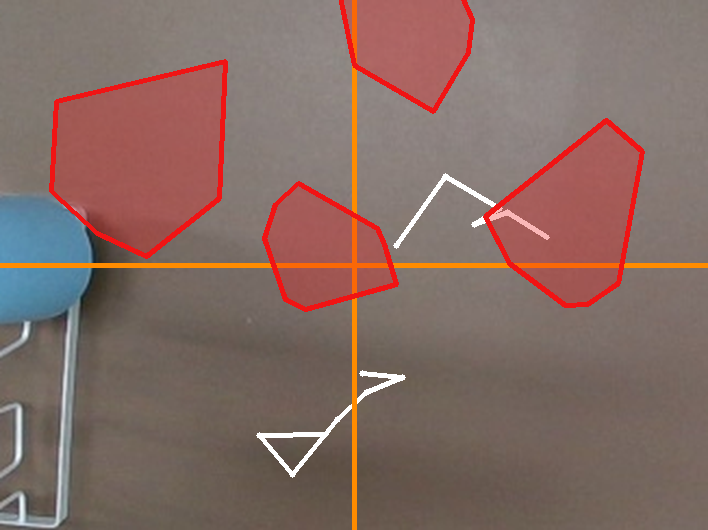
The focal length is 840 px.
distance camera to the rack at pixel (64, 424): 23.9 inches
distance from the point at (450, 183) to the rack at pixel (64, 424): 12.5 inches
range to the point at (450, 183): 22.3 inches
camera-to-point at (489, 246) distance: 22.4 inches
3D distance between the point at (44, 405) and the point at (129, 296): 3.9 inches
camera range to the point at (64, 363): 23.8 inches
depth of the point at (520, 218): 22.3 inches
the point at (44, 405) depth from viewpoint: 24.0 inches
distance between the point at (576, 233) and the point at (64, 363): 14.4 inches
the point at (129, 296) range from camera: 23.4 inches
